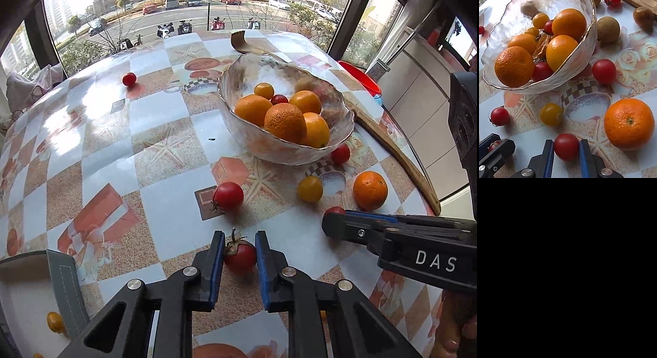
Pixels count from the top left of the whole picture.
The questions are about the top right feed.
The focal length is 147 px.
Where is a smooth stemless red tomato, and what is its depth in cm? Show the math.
Location: (566, 146)
Edge pixels: (566, 133), (566, 161)
Span in pixels = 161 - 133 = 28 px
True span: about 2.4 cm
Depth = focal length * true span / span in pixels = 147 * 2.4 / 28 = 12.6 cm
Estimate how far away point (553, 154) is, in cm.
10.5
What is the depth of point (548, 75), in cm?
13.7
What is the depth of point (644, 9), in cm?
10.5
